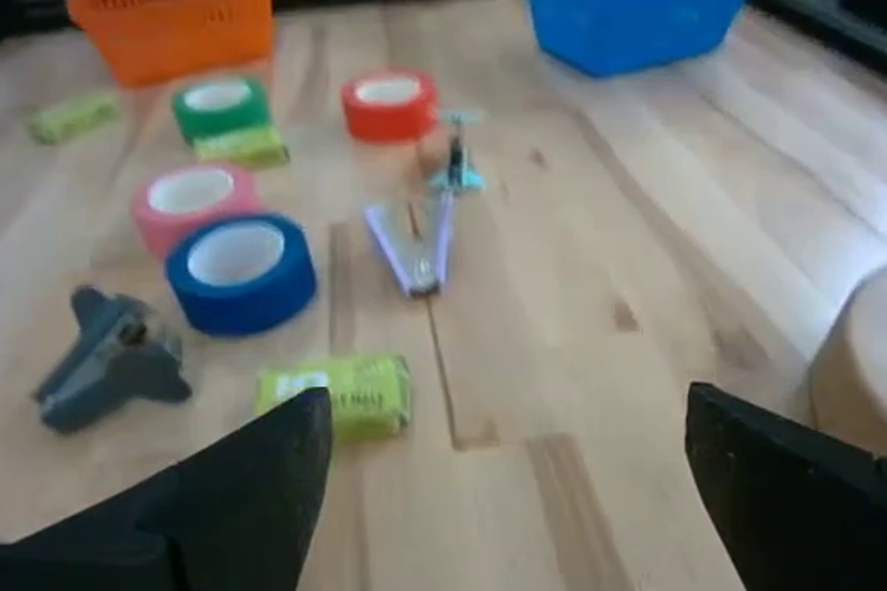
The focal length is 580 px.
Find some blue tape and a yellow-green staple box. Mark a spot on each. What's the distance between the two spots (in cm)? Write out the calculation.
Blue tape: at (241, 274), depth ≈ 25.3 cm
Yellow-green staple box: at (364, 378), depth ≈ 21.4 cm
Difference across the image ≈ 7.3 cm
Depth difference = 25.3 − 21.4 = 3.9 cm
Total distance = √(difference across the image² + depth difference²) = √(7.3² + 3.9²) = 8.3 cm
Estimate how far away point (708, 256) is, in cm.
27.8
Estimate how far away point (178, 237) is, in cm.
28.2
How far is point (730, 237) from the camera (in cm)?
28.9
